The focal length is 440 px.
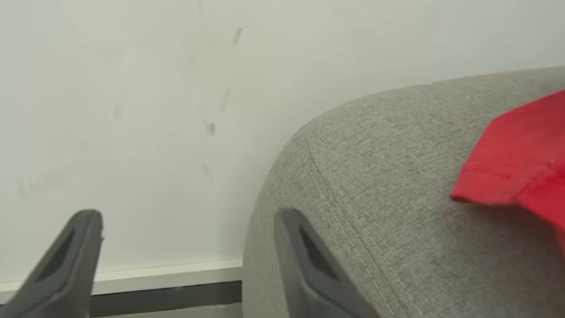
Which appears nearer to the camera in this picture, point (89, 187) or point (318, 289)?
point (318, 289)

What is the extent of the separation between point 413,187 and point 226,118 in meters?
0.26

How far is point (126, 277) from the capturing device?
1.559 feet

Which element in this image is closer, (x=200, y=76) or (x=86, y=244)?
(x=86, y=244)

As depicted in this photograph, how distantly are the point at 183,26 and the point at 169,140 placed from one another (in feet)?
0.35

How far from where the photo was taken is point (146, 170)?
432 mm

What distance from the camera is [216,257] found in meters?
0.50

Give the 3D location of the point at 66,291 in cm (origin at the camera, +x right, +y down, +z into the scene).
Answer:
(-4.3, 2.7, 7.9)

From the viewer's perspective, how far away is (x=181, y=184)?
1.469ft

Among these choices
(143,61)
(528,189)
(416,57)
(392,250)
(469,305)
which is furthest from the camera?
(416,57)

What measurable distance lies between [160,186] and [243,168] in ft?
0.29

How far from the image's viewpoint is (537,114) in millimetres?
184

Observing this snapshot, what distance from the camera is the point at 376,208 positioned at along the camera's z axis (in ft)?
0.66

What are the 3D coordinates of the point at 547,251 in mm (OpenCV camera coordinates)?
(86, 31, 153)

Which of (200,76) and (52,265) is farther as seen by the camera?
(200,76)

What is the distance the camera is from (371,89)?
44.4 cm

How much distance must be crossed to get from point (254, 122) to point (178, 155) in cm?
8.3

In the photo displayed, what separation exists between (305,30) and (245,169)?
14.4 cm

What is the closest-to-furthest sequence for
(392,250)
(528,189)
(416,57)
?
1. (528,189)
2. (392,250)
3. (416,57)

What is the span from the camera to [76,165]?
41.3 centimetres

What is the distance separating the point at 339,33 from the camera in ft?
1.36

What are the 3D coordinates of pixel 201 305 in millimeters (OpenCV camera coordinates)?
(-100, 186, 524)
